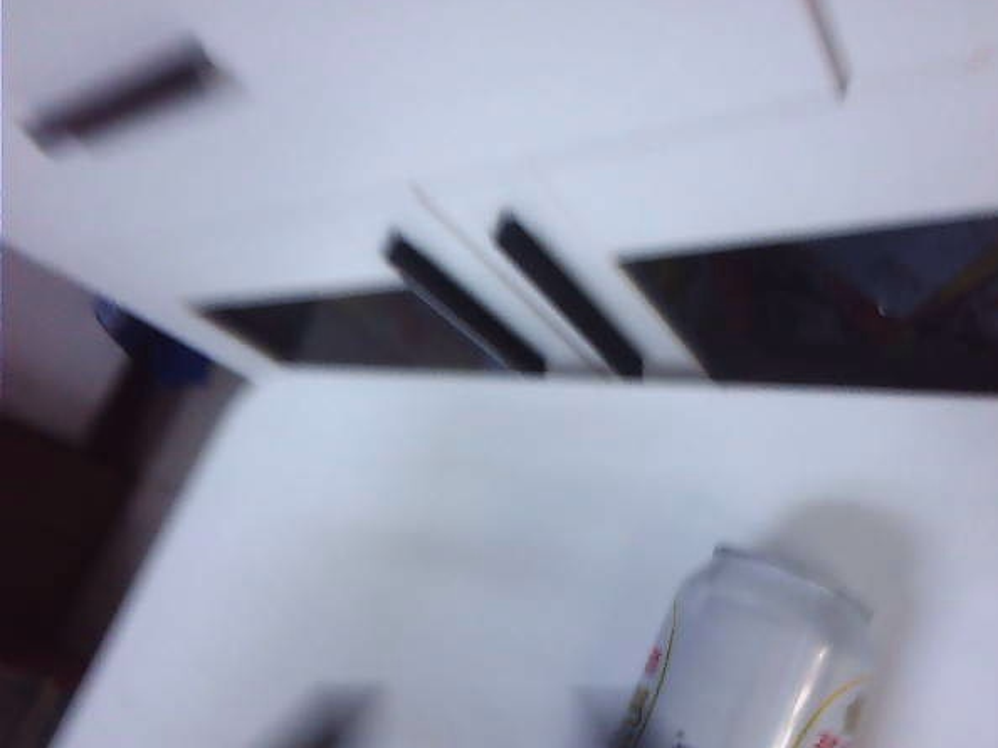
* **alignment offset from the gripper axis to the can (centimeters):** right 6.4 / down 11.2
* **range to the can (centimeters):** 22.2
